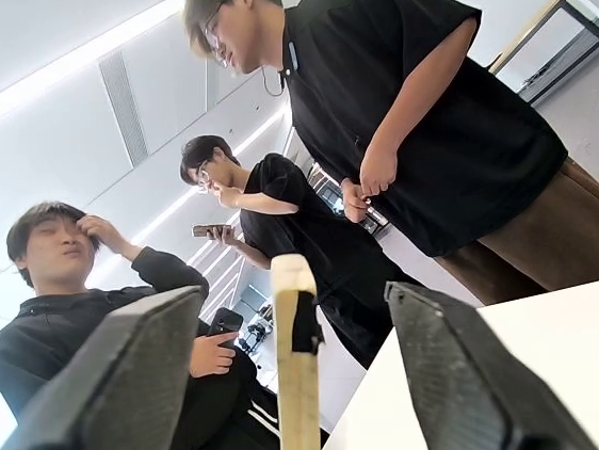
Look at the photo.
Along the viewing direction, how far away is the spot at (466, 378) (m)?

about 0.059 m

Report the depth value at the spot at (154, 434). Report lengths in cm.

about 7.0 cm

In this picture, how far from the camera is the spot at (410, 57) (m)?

about 0.664 m

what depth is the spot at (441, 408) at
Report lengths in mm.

about 67 mm

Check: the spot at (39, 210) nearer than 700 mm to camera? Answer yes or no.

no

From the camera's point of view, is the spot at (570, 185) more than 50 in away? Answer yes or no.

no

